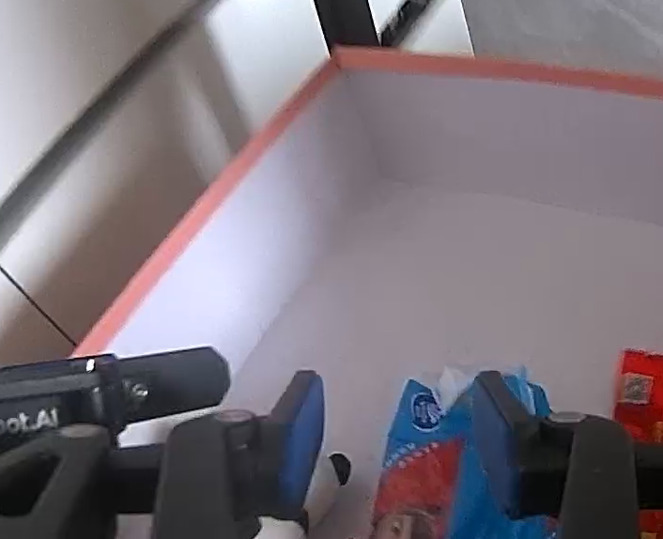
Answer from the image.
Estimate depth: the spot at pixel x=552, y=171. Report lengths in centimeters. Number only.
43.3
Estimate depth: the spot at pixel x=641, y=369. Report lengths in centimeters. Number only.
33.6
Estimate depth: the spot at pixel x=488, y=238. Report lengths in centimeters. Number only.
45.9
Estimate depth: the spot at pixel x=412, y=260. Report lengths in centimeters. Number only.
47.3
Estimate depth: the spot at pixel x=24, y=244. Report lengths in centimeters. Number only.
50.5
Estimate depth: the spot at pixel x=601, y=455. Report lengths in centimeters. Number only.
8.1
